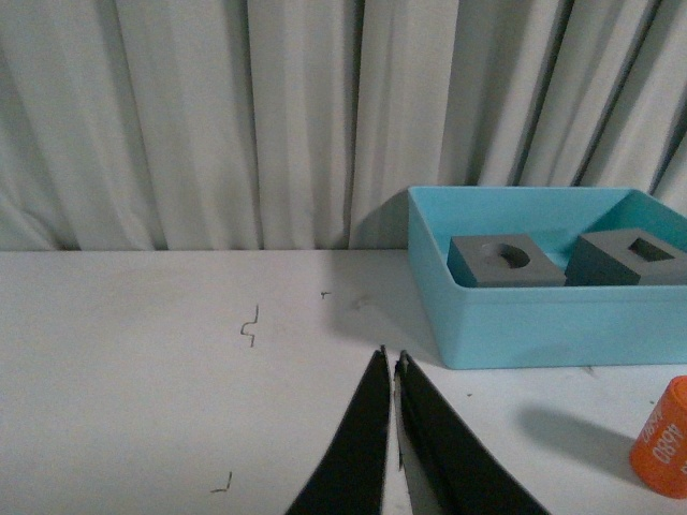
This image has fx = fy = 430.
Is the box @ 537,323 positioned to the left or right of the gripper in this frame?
I'd say right.
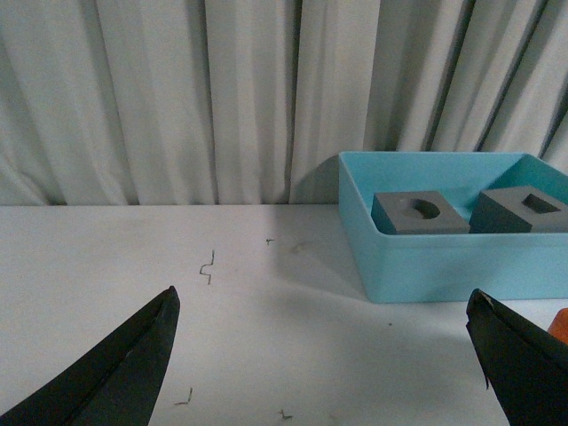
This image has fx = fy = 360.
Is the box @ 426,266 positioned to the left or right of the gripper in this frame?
I'd say right.
